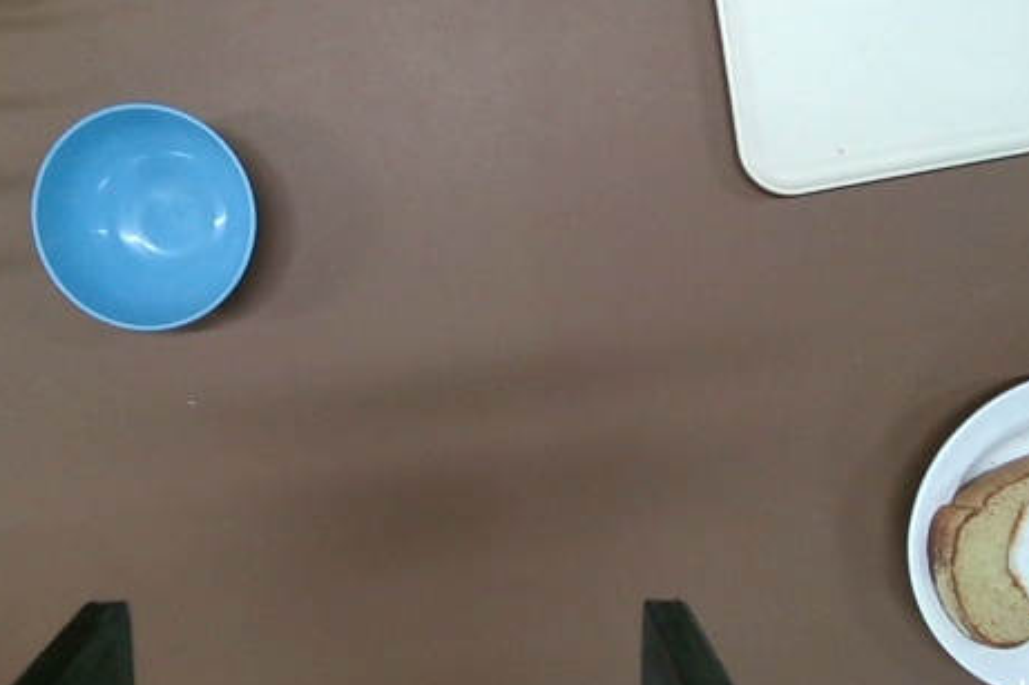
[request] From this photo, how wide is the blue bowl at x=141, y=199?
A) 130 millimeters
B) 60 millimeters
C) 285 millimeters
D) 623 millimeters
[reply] A
